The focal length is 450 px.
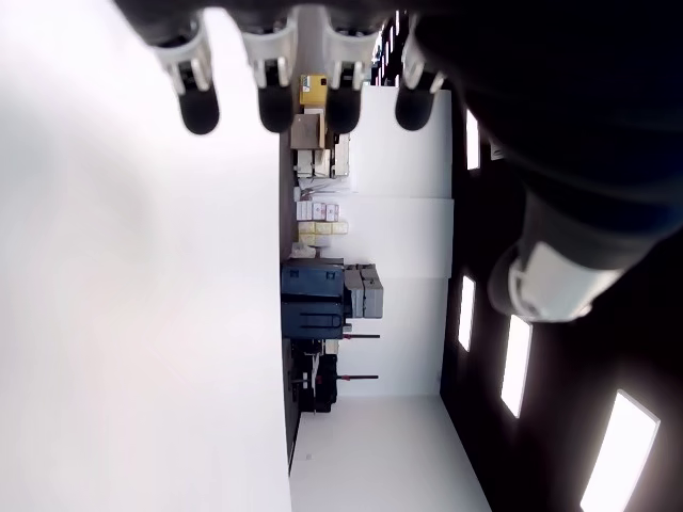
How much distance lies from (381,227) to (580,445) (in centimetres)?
295.1

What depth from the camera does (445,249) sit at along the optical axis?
4.744m

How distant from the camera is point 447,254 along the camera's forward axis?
4756mm

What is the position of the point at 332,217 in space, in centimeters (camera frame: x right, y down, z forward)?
(-5.8, -42.0, 458.5)

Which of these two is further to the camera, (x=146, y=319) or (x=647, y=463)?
(x=647, y=463)

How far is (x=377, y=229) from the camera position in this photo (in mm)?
4649

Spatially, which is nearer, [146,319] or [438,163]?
[146,319]

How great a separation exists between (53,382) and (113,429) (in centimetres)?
4.0

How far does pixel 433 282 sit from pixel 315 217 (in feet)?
4.770

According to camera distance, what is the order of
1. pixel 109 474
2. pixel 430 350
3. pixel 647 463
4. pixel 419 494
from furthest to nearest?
pixel 430 350 > pixel 419 494 > pixel 647 463 > pixel 109 474

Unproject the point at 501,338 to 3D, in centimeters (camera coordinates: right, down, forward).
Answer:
(149.2, 73.7, 385.2)

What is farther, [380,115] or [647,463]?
[380,115]

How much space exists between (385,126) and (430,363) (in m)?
2.680

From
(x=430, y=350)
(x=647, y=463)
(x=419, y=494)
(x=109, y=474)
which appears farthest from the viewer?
(x=430, y=350)

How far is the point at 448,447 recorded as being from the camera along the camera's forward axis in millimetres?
4145

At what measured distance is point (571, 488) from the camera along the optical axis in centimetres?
252.5

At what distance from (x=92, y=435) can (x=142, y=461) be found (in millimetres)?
41

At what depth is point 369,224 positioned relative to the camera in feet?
15.209

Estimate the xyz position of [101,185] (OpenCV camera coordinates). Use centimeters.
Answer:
(-8.7, -2.7, 14.6)

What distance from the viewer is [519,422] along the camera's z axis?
3.373 m

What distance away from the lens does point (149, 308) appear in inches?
7.07

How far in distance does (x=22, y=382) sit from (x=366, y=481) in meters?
4.121

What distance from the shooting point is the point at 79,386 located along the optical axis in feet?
0.411
